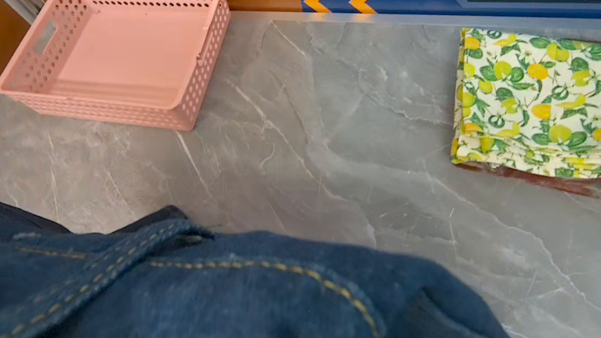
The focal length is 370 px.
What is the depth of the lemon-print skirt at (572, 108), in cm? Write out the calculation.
Physical size ≈ 17.2 cm
Endpoints: (564, 178), (580, 41)
Apparent size = sqrt((580 - 564)^2 + (178 - 41)^2) = 138 px
Depth = focal length * physical size / apparent size = 370 * 17.2 / 138 = 46.1 cm
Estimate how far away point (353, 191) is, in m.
0.50
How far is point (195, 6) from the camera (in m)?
0.69
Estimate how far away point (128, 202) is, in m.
0.56
